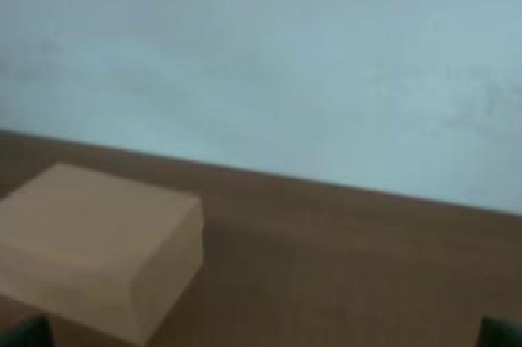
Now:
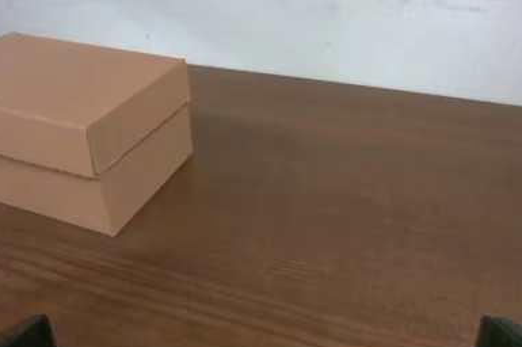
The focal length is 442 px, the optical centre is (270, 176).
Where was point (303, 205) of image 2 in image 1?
[294, 316]
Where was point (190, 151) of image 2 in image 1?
[201, 262]
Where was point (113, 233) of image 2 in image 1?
[143, 344]
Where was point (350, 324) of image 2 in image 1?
out of view
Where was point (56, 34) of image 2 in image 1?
[82, 132]
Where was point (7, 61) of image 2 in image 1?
[60, 201]
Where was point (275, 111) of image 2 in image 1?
[273, 217]
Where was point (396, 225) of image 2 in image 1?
[368, 336]
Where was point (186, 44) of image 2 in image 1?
[196, 146]
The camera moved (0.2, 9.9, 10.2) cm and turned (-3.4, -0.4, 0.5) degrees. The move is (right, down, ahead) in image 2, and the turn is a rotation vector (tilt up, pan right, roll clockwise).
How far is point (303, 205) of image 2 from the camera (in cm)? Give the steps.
Match in image 1: (294, 316)
Lens distortion: small
Without the rotation = (294, 316) rotated by (3.4, 0.4, -0.5) degrees = (298, 287)
Disparity in y = 287 - 205 = 82 px
Pixels from centre = 287 - 176 = 111 px
Depth = (focal length × move down - pixels from centre × move ahead) / disparity = (442 × 9.9 - 111 × 10.2) / 82 = (4375.8 - 1132.2) / 82 = 3243.6 / 82 = 39.6 cm
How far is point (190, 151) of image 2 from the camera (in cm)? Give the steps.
Match in image 1: (201, 262)
Lens distortion: small
Without the rotation = (201, 262) rotated by (3.4, 0.4, -0.5) degrees = (205, 236)
Disparity in y = 236 - 151 = 85 px
Pixels from centre = 236 - 176 = 60 px
Depth = (focal length × move down - pixels from centre × move ahead) / disparity = (442 × 9.9 - 60 × 10.2) / 85 = (4375.8 - 612) / 85 = 3763.8 / 85 = 44.3 cm
